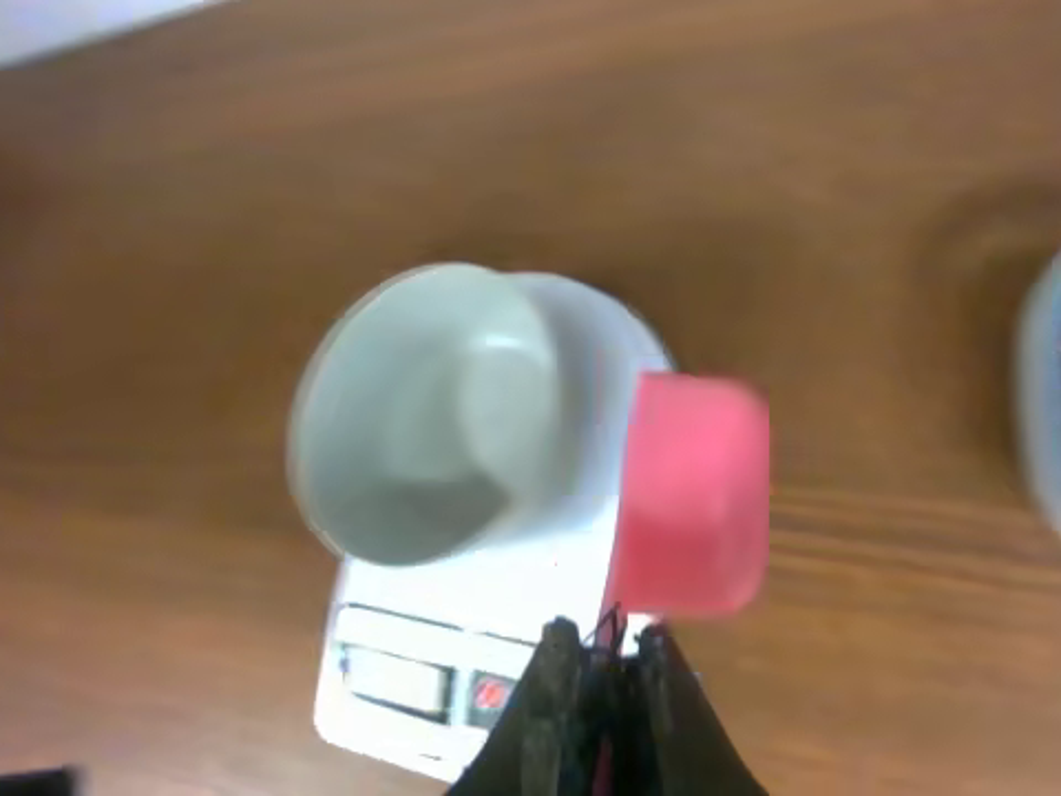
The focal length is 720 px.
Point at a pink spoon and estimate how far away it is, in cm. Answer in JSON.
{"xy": [681, 498], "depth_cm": 11.1}
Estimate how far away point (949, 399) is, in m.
0.284
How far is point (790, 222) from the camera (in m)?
0.336
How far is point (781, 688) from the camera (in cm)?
27.4
